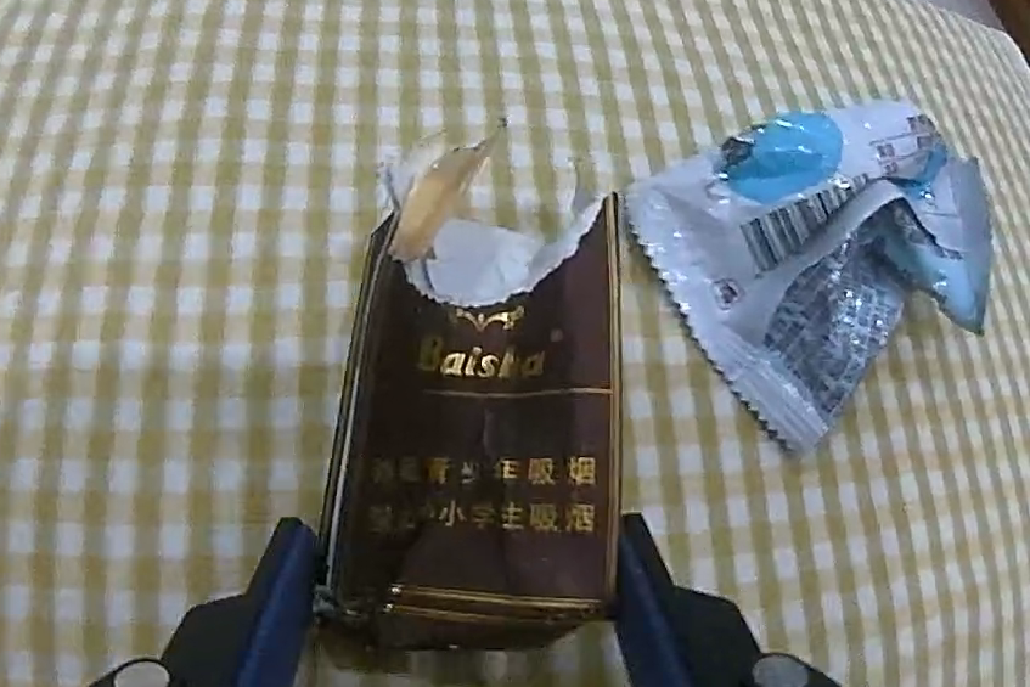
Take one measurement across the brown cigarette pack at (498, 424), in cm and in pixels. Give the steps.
Actual span ≈ 4.5 cm
Edge pixels: (336, 427), (620, 423)
Span in the image = √((620 − 336)² + (427 − 423)²) = 284 px
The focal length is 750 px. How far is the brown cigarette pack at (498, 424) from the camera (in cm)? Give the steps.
Distance from the camera = focal length × actual span / span in the image = 750 × 4.5 / 284 = 11.9 cm
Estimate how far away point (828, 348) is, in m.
0.151
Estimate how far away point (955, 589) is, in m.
0.145
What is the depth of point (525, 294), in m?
0.127
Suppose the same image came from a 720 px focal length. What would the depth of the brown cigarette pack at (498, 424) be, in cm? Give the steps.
Distance from the camera = focal length × actual span / span in the image = 720 × 4.5 / 284 = 11.4 cm
